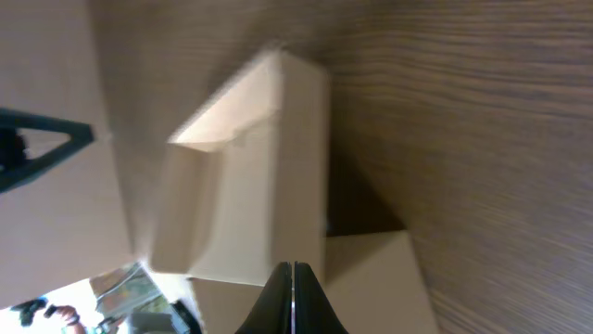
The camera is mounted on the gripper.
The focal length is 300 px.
Judging from the image, how far is pixel (167, 281) from pixel (339, 289), in cm? Tell me briefly. Answer: Best guess: 64 cm.
Report the depth value at pixel (353, 130). Answer in cm. Tell me briefly. Answer: Somewhere near 24 cm.
Pixel (27, 19) is further than pixel (566, 173) by how much, in cm? Answer in a sentence. Answer: I'd say 52 cm.
From where the camera is, is pixel (339, 289) the more distant one compared to pixel (136, 175)? Answer: No.
What's the depth to pixel (205, 117), in cm? Tell me briefly. Answer: 25 cm, roughly.
In this picture, how far from the camera is pixel (167, 281), in cm? Tell me briefly. Answer: Estimated at 69 cm.
How far from pixel (353, 130) is pixel (136, 175), in cm? Answer in a sentence. Answer: I'd say 62 cm.
Judging from the image, how far is pixel (205, 117) from pixel (27, 19), in cm? Tell me briefly. Answer: About 73 cm.
